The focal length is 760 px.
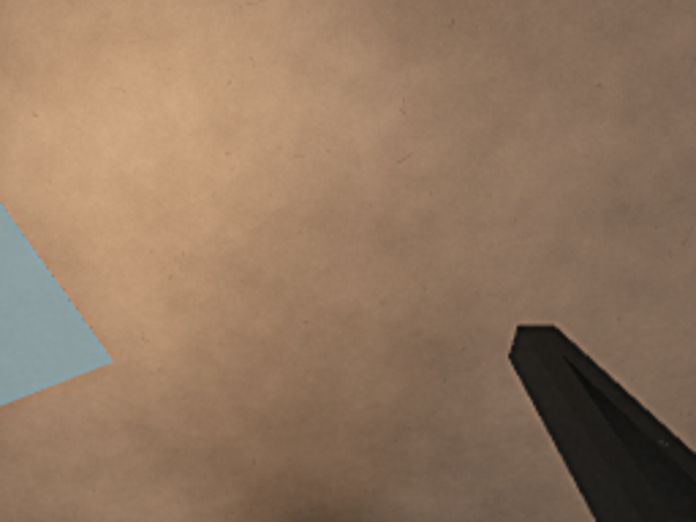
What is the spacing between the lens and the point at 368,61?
1.002 ft

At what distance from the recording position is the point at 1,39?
10.50 inches

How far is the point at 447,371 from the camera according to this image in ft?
1.346

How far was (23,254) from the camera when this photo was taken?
1.056 feet

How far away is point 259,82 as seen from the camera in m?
0.300

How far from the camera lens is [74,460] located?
40.1 centimetres

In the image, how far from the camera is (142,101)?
0.964 feet
